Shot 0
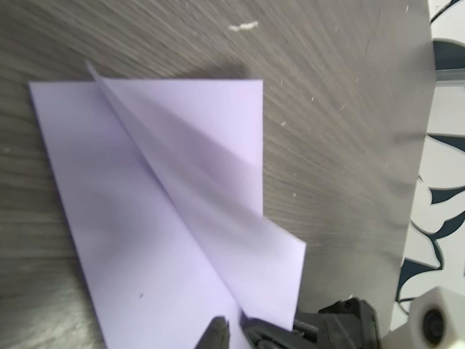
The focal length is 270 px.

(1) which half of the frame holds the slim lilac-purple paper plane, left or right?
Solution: left
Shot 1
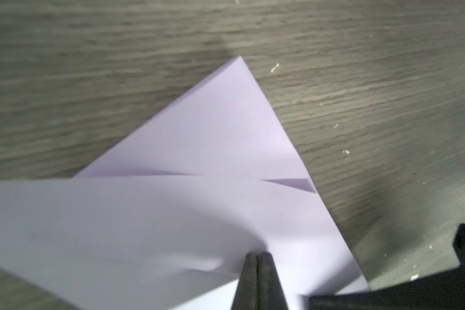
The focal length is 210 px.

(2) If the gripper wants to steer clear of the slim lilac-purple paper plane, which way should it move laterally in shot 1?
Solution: right
